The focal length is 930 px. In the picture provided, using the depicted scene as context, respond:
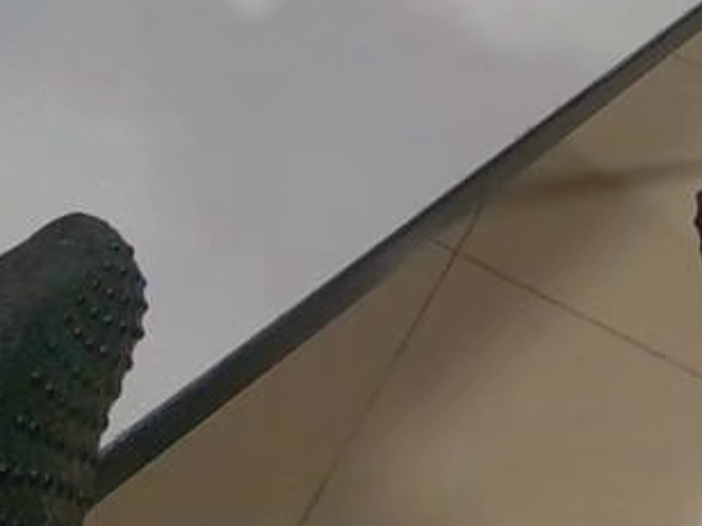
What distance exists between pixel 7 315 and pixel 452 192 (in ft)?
0.44

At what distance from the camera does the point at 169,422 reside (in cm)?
16.0

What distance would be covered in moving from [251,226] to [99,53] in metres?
0.06

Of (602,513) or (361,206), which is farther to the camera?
(602,513)

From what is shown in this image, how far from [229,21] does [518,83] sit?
7.0cm

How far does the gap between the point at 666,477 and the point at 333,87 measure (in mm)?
806

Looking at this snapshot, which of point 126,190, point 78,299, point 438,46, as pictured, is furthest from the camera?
point 438,46

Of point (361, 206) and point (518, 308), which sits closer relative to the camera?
point (361, 206)

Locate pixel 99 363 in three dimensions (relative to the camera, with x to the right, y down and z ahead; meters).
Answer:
(-0.024, 0.009, 0.089)

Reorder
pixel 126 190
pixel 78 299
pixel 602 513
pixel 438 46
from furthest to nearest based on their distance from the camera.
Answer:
pixel 602 513
pixel 438 46
pixel 126 190
pixel 78 299

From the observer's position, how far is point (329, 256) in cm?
18.1

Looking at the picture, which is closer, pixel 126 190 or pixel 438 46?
pixel 126 190

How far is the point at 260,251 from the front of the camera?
17.8 centimetres

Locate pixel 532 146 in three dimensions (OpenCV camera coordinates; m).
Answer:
(0.042, -0.027, 0.214)

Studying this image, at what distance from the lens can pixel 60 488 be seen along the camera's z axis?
78mm

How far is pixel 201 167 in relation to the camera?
0.612ft

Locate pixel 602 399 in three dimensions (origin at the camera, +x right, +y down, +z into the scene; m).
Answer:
(0.249, 0.134, 0.936)

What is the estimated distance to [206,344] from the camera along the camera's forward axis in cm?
16.4

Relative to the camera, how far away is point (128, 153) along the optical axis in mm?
185

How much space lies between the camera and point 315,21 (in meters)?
0.22

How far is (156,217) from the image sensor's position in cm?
17.7
